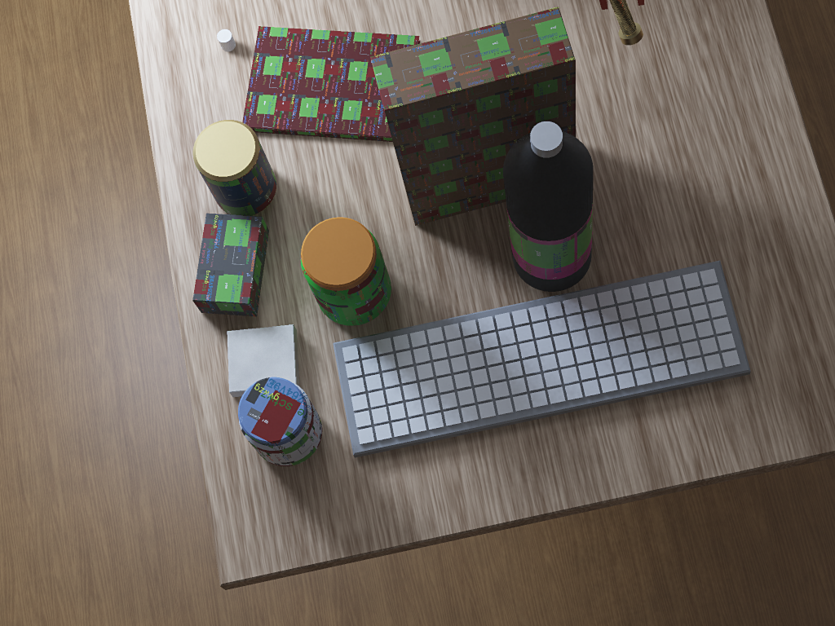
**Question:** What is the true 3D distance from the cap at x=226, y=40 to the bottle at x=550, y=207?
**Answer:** 0.54 m.

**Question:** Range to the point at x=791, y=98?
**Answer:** 1.78 m.

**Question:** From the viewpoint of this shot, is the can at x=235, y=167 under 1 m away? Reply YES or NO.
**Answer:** NO.

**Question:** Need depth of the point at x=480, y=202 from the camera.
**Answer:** 1.75 m.

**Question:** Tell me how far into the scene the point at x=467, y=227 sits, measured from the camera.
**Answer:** 1.77 m.

